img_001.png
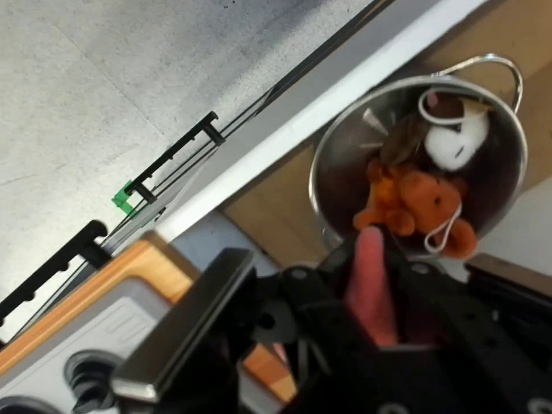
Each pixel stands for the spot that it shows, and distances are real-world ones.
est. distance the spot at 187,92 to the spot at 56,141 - 294 mm.
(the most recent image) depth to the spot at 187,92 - 782 mm.
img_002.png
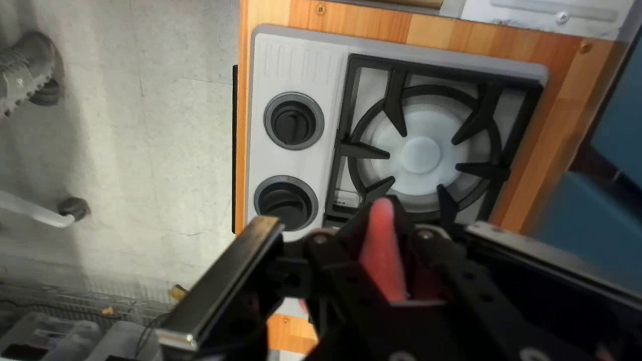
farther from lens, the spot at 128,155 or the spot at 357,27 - The spot at 128,155.
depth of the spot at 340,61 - 268 mm.
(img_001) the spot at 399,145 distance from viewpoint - 255 mm.
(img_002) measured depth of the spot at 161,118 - 951 mm.
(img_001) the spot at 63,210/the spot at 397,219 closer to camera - The spot at 397,219.
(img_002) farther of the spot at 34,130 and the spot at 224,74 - The spot at 34,130.
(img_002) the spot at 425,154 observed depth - 291 mm.
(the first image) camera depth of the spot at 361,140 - 266 mm.
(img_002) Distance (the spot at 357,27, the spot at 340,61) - 28 mm.
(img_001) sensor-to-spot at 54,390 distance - 279 mm.
